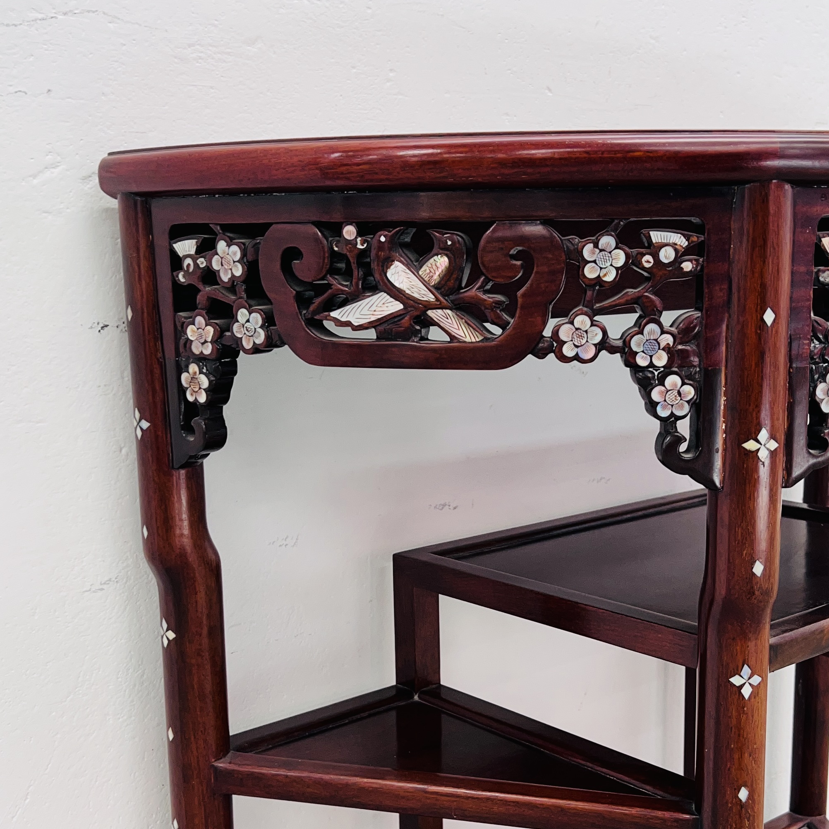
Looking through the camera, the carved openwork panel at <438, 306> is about 1061 millimeters away.
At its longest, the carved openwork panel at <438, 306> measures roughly 340 millimeters.
